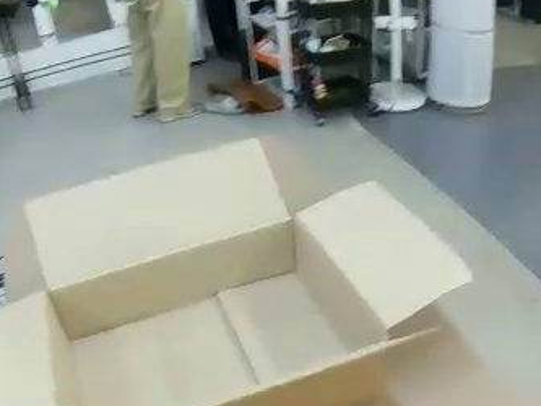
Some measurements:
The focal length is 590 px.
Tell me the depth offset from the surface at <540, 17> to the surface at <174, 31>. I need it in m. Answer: Approximately -1.85 meters.
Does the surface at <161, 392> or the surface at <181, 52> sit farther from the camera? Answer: Farther: the surface at <181, 52>
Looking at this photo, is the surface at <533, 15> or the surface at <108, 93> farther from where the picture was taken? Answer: The surface at <533, 15>, by depth.
